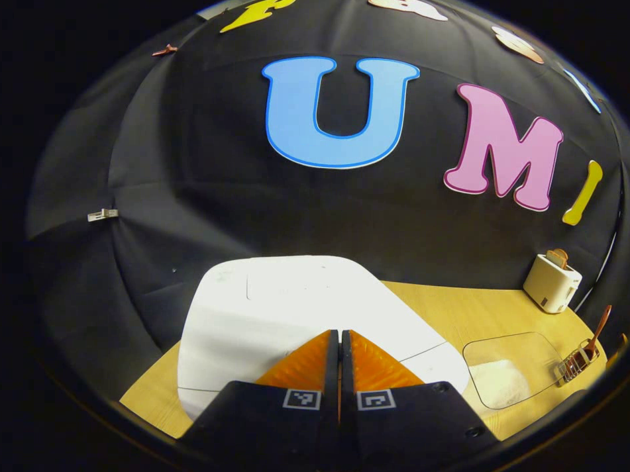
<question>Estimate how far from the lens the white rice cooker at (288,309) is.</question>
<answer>7.8 in.</answer>
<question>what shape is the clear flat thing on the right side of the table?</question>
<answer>It's roughly rectangular with rounded corners.</answer>
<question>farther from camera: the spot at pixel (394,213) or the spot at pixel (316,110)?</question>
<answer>The spot at pixel (394,213).</answer>
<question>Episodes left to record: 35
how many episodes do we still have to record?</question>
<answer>35 episodes</answer>
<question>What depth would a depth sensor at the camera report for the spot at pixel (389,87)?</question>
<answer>12.1 in.</answer>
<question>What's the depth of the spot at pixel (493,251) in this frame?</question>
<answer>16.8 in.</answer>
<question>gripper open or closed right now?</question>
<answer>Closed, or very nearly</answer>
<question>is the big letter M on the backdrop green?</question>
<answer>No, the M is pink with a darker border.</answer>
